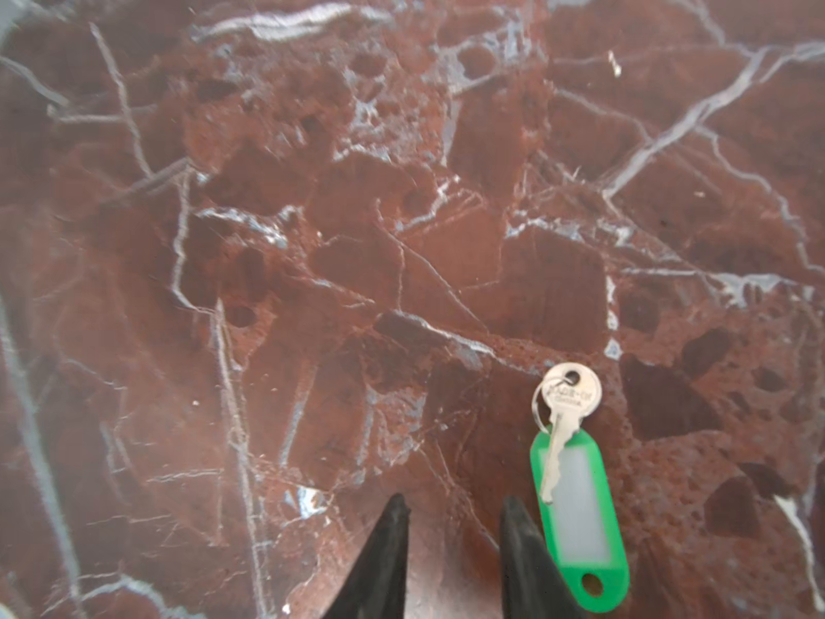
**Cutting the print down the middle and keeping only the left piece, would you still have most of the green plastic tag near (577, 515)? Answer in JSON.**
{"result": "no"}

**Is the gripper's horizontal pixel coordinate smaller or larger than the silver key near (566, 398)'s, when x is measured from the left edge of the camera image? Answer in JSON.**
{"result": "smaller"}

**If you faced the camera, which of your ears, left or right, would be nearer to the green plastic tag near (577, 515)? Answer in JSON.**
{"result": "left"}

